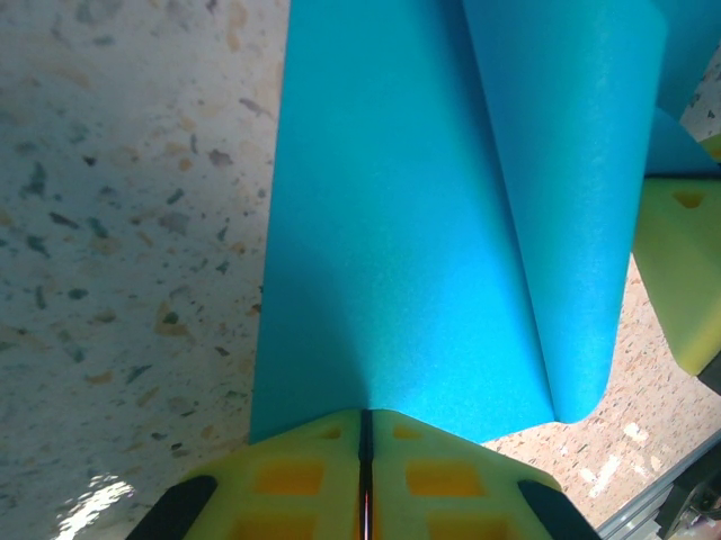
Taking depth into account, what's the distance between pixel x=379, y=475 and pixel x=604, y=458? -> 0.176 m
Taking depth into account, what's the distance between pixel x=305, y=422 and pixel x=330, y=153? -> 0.051 m
Taking depth into account, what's the distance between pixel x=375, y=178 and pixel x=287, y=191? -> 0.014 m
